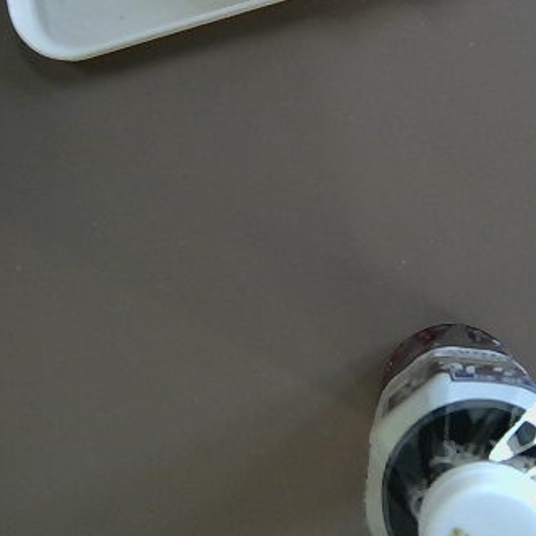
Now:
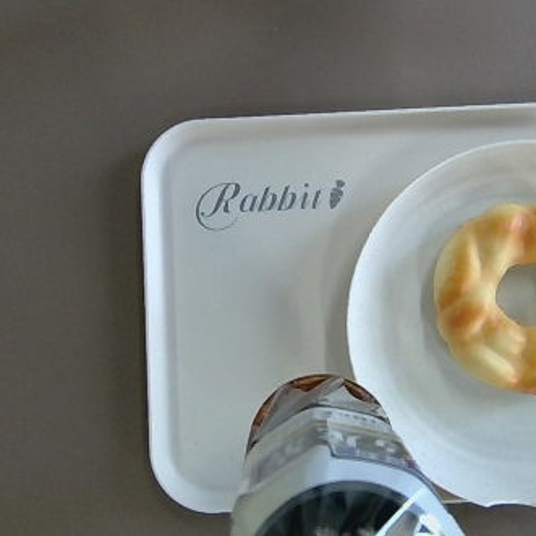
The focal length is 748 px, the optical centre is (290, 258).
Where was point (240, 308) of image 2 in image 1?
out of view
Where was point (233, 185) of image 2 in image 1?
out of view
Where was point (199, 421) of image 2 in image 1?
out of view
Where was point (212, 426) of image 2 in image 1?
out of view
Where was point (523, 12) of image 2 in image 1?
out of view
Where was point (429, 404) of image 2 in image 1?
out of view
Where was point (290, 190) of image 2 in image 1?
out of view
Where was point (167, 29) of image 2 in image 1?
out of view
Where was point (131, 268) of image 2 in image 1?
out of view
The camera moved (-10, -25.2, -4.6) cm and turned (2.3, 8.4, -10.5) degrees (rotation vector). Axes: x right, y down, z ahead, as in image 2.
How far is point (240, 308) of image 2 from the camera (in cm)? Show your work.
In image 1: out of view, so can't triangulate
Depth by eye ≈ 43.5 cm
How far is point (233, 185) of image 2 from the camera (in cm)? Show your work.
In image 1: out of view, so can't triangulate
Depth by eye ≈ 43.9 cm
